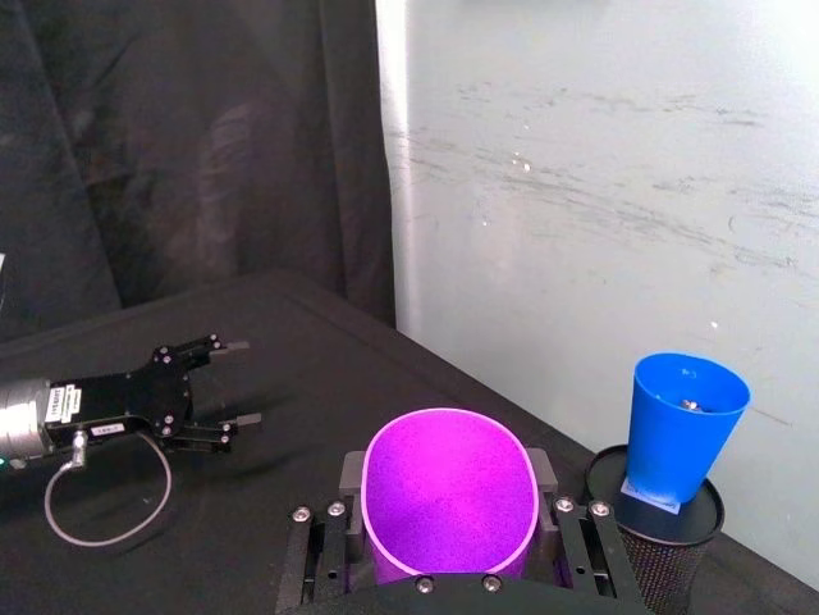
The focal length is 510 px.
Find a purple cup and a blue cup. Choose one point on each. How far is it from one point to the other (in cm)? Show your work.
Purple cup: pixel (448, 481), depth ≈ 16.8 cm
Blue cup: pixel (675, 409), depth ≈ 28.2 cm
Offset in the image plane ≈ 13.7 cm
Depth offset = 28.2 - 16.8 = 11.4 cm
Total distance = √(offset in the image plane² + depth offset²) = √(13.7² + 11.4²) = 17.8 cm
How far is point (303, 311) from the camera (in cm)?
76.2
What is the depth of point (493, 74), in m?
0.780
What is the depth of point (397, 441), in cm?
16.2
